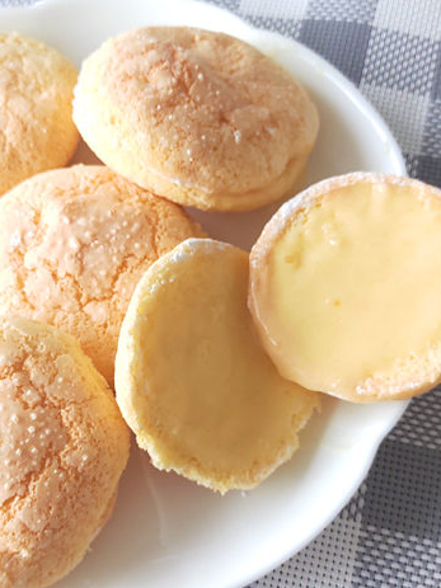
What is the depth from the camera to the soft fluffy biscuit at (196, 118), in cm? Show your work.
Edge pixels: (73, 118), (320, 118)
Physical span across the view ≈ 8.3 cm
Span in pixels = 320 - 73 = 247 px
Focal length ≈ 630 px
Depth = focal length * physical span / span in pixels = 630 * 8.3 / 247 = 21.2 cm
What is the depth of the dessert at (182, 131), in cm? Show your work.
Edge pixels: (73, 118), (318, 118)
Physical span across the view ≈ 8.2 cm
Span in pixels = 318 - 73 = 245 px
Depth = focal length * physical span / span in pixels = 630 * 8.2 / 245 = 21.1 cm
